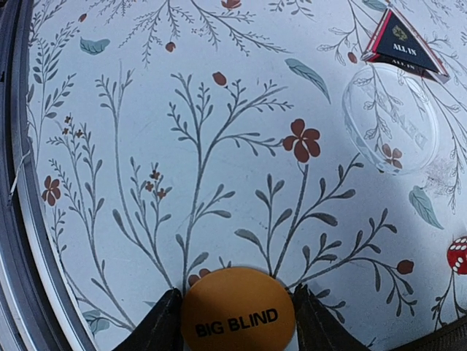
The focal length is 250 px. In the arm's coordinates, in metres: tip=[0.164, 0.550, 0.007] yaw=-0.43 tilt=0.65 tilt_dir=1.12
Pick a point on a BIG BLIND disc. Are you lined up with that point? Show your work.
BIG BLIND disc: at (238, 311)
Spot straight below the gripper: (237, 301)
Offset right in the image ≈ 0.000 m
Offset up in the image ≈ -0.003 m
Image right, in the arm's axes = (cos(yaw), sin(yaw)) = (cos(-0.43), sin(-0.43)) = (0.909, -0.417)
Image up, in the arm's axes = (-sin(yaw), cos(yaw)) = (0.417, 0.909)
Move = offset right × image right + offset up × image up = 0.000 × (0.909, -0.417) + (-0.003) × (0.417, 0.909) = (-0.001, -0.003) m
New position = tip + move = (0.164, 0.550) + (-0.001, -0.003) = (0.163, 0.547) m
Length of the move = √((-0.001)² + (-0.003)²) = 0.003 m
Lined up (within 0.02 m)? 0.003 < 0.02, so yes
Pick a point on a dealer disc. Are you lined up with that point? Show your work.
Dealer disc: at (390, 129)
Spot straight below the gripper: (237, 301)
Offset right in the image ≈ 0.081 m
Offset up in the image ≈ 0.075 m
Image right, in the arm's axes = (cos(yaw), sin(yaw)) = (cos(-0.43), sin(-0.43)) = (0.909, -0.417)
Image up, in the arm's axes = (-sin(yaw), cos(yaw)) = (0.417, 0.909)
Move = offset right × image right + offset up × image up = 0.081 × (0.909, -0.417) + 0.075 × (0.417, 0.909) = (0.105, 0.034) m
New position = tip + move = (0.164, 0.550) + (0.105, 0.034) = (0.269, 0.584) m
Length of the move = √(0.105² + 0.034²) = 0.110 m
Lined up (within 0.02 m)? 0.110 ≥ 0.02, so no
